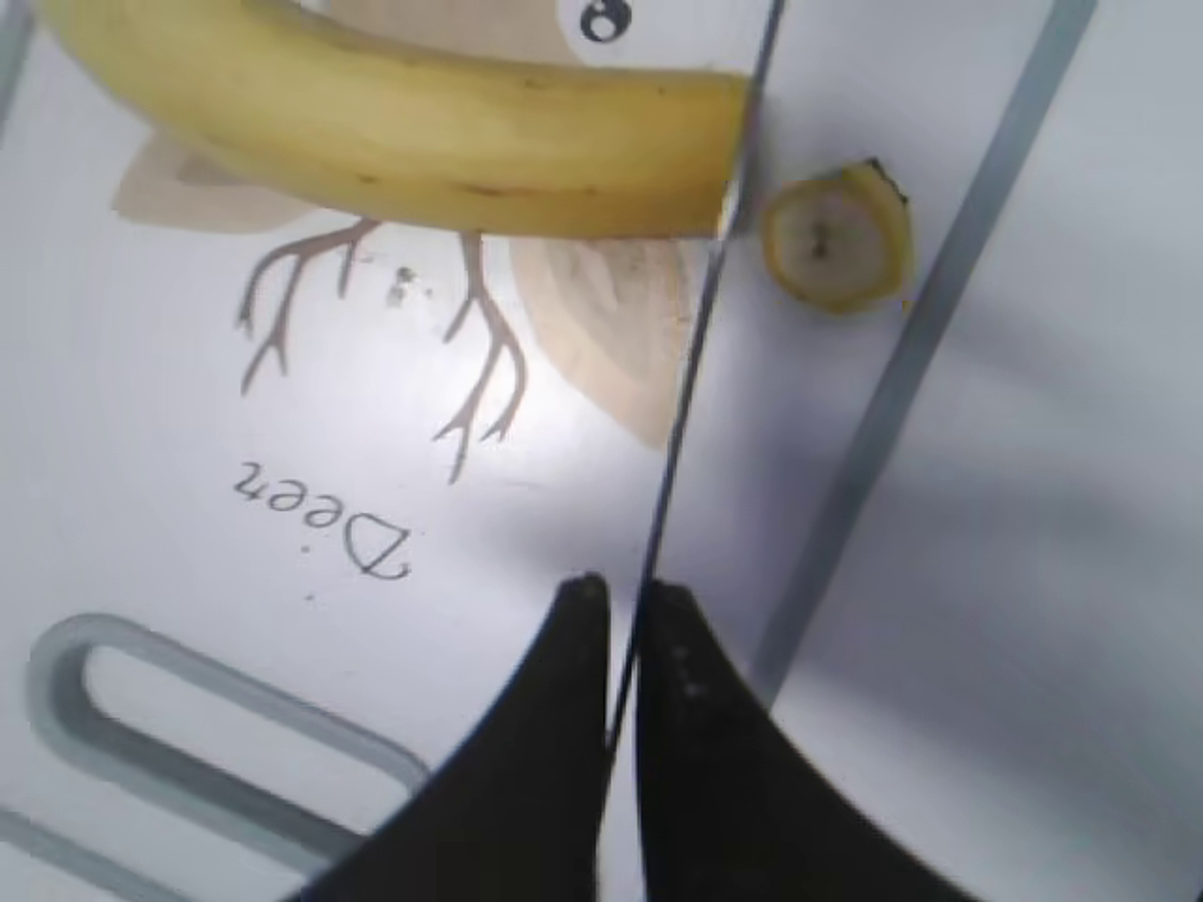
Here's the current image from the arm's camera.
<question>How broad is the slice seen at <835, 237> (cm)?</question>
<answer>About 3.4 cm across.</answer>
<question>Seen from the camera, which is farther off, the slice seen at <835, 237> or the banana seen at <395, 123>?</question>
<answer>the slice</answer>
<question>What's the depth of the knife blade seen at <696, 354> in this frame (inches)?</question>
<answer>Its depth is about 8.6 in.</answer>
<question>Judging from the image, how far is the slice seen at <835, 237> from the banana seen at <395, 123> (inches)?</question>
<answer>Around 3.9 in.</answer>
